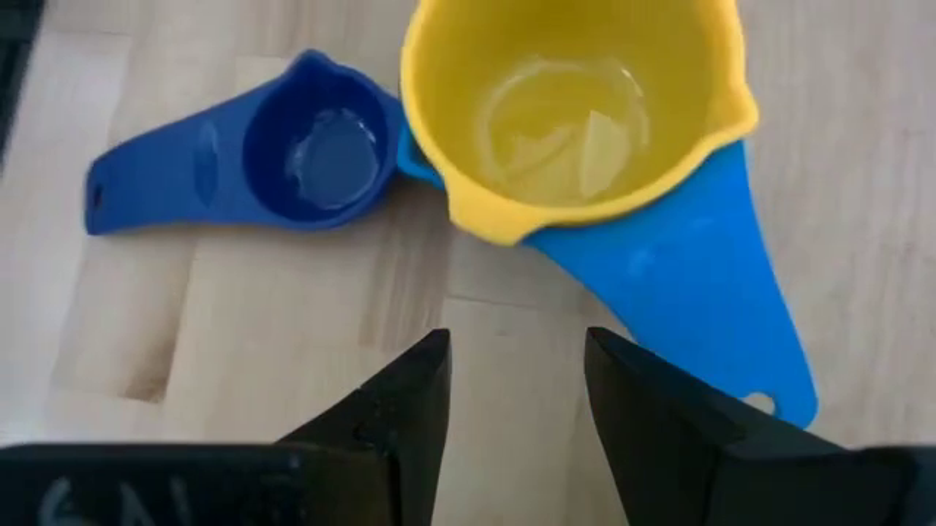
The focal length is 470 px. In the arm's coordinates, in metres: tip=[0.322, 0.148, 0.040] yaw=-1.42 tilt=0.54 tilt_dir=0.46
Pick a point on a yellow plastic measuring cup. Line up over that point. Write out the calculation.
Yellow plastic measuring cup: at (537, 116)
Spot straight below the gripper: (528, 345)
Error right in the image ≈ 0.006 m
Error up in the image ≈ 0.063 m
Image right, in the arm's axes = (cos(yaw), sin(yaw)) = (cos(-1.42), sin(-1.42)) = (0.150, -0.989)
Image up, in the arm's axes = (-sin(yaw), cos(yaw)) = (0.989, 0.150)
Move = error right · image right + error up · image up = 0.006 · (0.150, -0.989) + 0.063 · (0.989, 0.150) = (0.063, 0.004) m
New position = tip + move = (0.322, 0.148) + (0.063, 0.004) = (0.385, 0.152) m
Length of the move = √(0.063² + 0.004²) = 0.063 m
Lined up already (within 0.02 m)? 0.063 ≥ 0.02, so no
